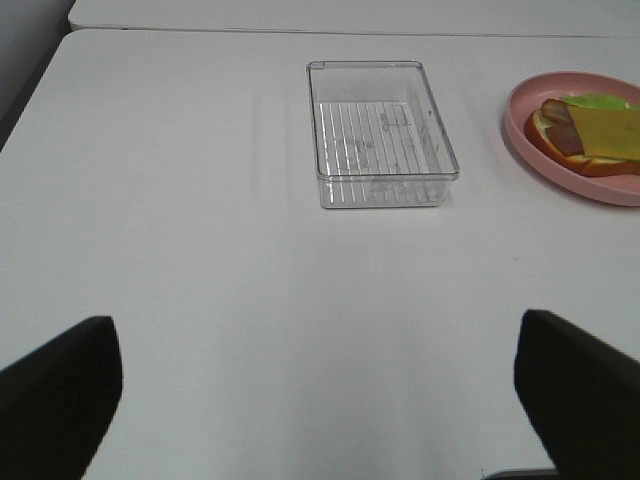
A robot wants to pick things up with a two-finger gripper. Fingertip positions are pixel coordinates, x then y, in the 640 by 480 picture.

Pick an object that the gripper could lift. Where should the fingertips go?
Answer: [[407, 140], [454, 137]]

